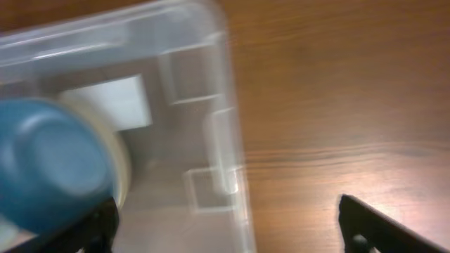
**Question:** Which way is the blue plate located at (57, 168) from the gripper, left or right? Use a full sentence.
**Answer:** With the gripper as reference, the blue plate sits to the left.

**Question:** From the fingertips, how far forward (along the gripper axis) is the blue plate in cm? Round it. Use a full sentence.
**Answer:** The gripper's remaining advance to be level with the blue plate is 21 centimeters.

